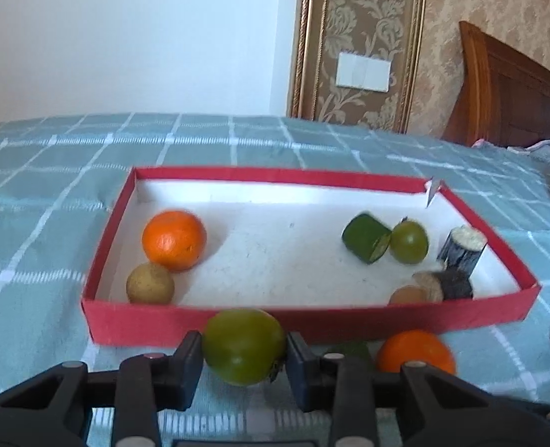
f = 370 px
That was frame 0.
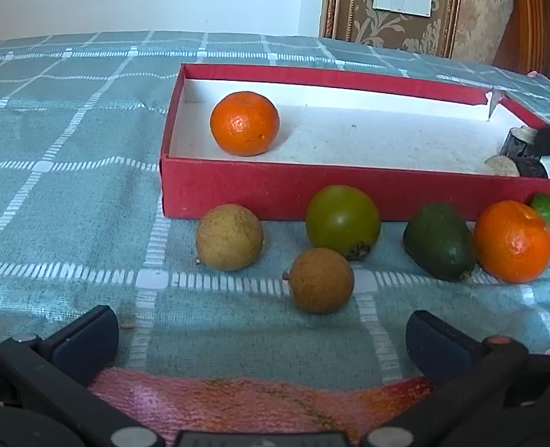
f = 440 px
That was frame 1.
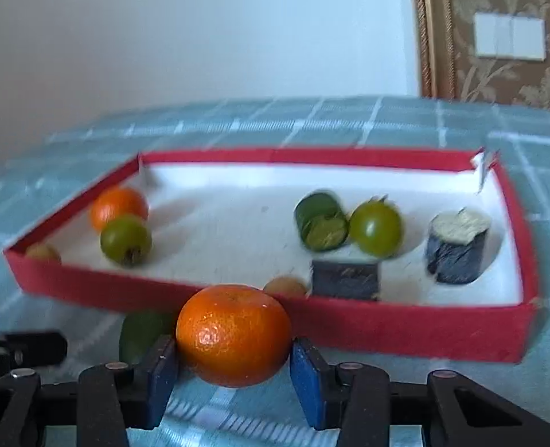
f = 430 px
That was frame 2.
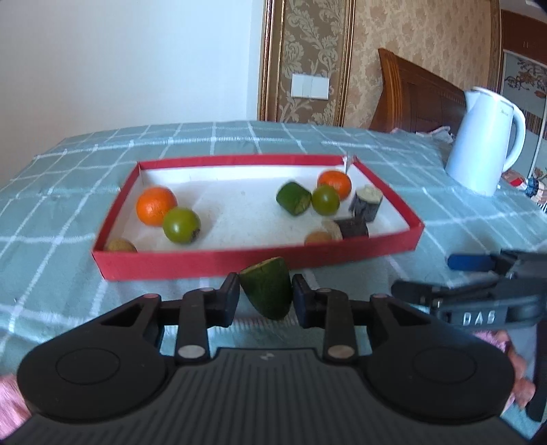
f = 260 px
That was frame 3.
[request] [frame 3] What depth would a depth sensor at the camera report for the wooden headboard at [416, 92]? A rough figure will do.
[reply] 1076 mm
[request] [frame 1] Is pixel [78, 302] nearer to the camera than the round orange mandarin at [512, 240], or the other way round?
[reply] pixel [78, 302]
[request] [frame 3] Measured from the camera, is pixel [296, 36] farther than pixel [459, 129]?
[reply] yes
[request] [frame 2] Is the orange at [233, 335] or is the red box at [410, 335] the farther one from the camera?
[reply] the red box
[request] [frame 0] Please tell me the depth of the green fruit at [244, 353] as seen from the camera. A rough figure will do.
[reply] 135 mm
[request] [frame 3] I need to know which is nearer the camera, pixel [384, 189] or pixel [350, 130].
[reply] pixel [384, 189]
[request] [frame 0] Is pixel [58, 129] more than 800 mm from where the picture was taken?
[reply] no
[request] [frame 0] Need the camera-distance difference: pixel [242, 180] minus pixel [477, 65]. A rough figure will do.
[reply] -665 mm
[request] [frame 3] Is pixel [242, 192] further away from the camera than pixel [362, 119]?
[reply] no
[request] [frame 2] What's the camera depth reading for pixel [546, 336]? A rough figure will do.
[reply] 182 mm
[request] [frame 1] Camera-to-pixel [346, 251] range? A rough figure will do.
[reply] 192 mm
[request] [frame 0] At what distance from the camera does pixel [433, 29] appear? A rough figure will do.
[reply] 999 mm
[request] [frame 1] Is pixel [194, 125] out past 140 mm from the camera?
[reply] yes
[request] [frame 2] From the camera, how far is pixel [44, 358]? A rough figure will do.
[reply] 173 mm
